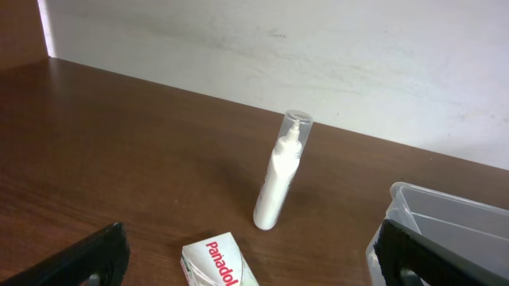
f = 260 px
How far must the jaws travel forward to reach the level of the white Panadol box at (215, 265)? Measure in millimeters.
86 millimeters

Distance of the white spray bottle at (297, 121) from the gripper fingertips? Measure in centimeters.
17.5 centimeters

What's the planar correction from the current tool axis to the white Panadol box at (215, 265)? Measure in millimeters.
left by 35 millimeters, down by 125 millimeters

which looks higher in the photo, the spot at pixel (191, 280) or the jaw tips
the jaw tips

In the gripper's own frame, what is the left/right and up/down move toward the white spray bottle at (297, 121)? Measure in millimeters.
right by 42 millimeters, down by 21 millimeters

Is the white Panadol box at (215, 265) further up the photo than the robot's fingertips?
no

